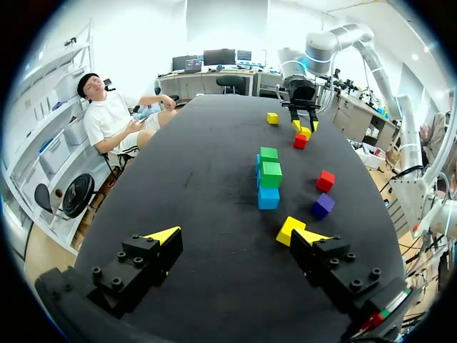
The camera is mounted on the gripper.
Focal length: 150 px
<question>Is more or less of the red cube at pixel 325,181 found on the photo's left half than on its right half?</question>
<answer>Less.</answer>
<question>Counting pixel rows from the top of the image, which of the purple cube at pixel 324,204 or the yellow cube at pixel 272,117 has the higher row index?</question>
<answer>The purple cube.</answer>
